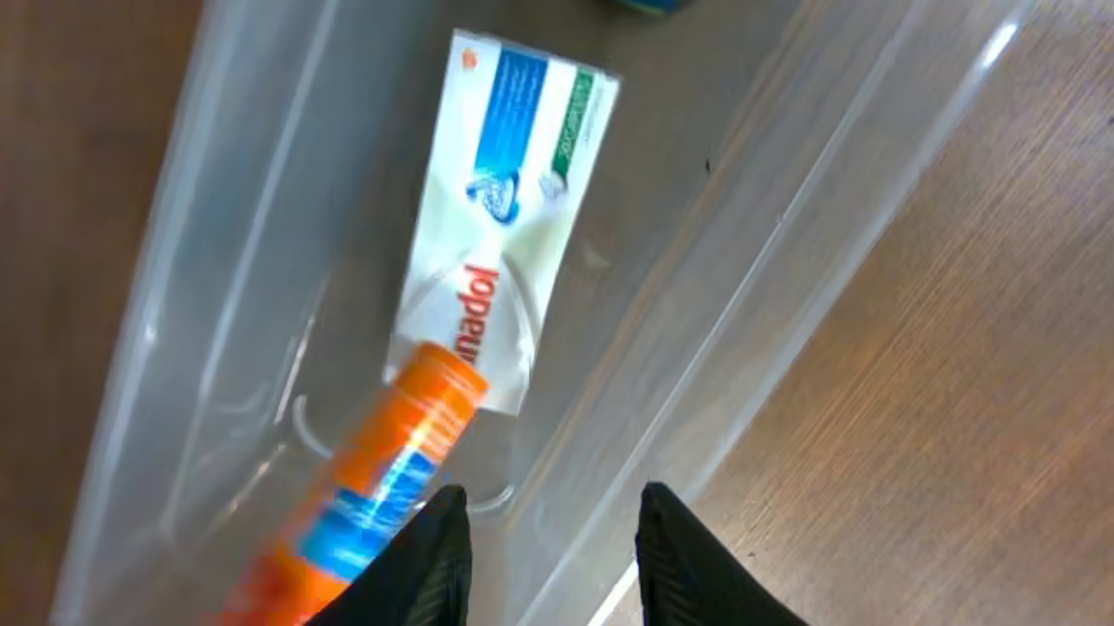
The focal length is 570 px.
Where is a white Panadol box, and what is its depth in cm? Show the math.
Location: (528, 103)
Edges: (454, 349), (538, 53)
Apparent size = √((538 − 454)² + (349 − 53)²) = 308 px
True size ≈ 10.0 cm
Distance from the camera = focal length × true size / apparent size = 570 × 10.0 / 308 = 18.5 cm
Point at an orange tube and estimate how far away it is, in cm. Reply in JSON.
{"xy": [373, 496], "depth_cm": 17.5}
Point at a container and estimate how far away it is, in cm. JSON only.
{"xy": [794, 98], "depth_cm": 20.2}
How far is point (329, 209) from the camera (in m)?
0.219
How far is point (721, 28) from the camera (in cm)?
19.5
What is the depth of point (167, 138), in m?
0.212
